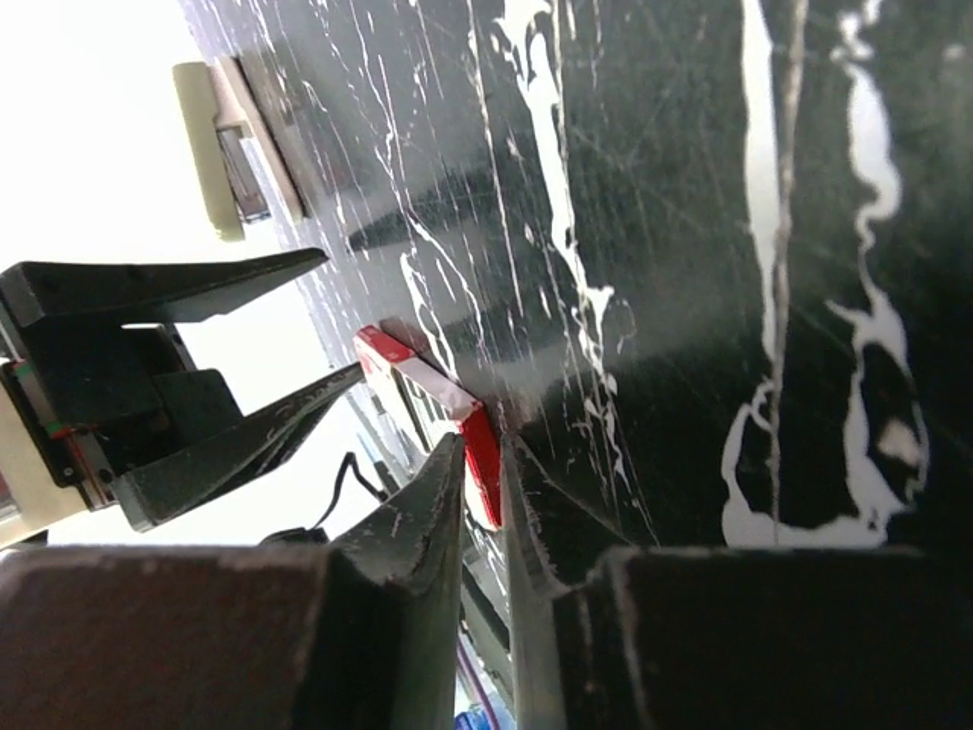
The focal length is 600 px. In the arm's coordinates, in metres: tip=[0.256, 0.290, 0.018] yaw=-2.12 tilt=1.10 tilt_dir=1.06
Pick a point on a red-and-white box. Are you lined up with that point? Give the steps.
Red-and-white box: at (427, 403)
Where the gripper would land, going straight down: (512, 436)
Error right in the picture: about -0.037 m
Error up in the picture: about -0.026 m, ignoring height (the point only appears above the landing spot because of the viewpoint)
Picture right, in the arm's axes = (cos(yaw), sin(yaw)) = (cos(-2.12), sin(-2.12)) = (-0.522, -0.853)
Picture up, in the arm's axes = (-sin(yaw), cos(yaw)) = (0.853, -0.522)
Move = error right * picture right + error up * picture up = -0.037 * (-0.522, -0.853) + (-0.026) * (0.853, -0.522) = (-0.003, 0.045) m
Goal = tip + move = (0.256, 0.290) + (-0.003, 0.045) = (0.253, 0.335) m
Length of the move = sqrt((-0.003)^2 + 0.045^2) = 0.045 m
Lined up (within 0.02 m)? 0.045 >= 0.02, so no
